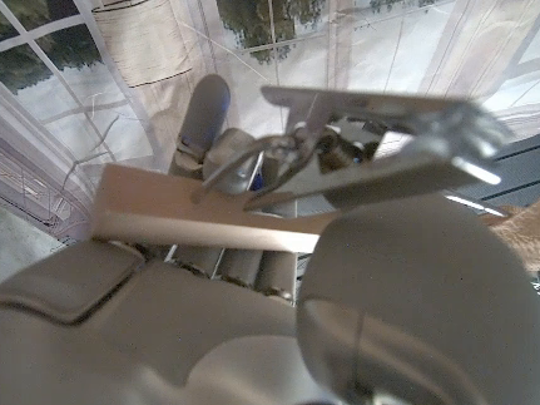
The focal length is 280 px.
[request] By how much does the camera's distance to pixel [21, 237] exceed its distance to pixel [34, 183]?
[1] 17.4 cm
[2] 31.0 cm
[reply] 1
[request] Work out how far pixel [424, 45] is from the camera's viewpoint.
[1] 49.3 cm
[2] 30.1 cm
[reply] 1
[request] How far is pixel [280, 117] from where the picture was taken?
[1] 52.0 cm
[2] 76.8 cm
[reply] 1
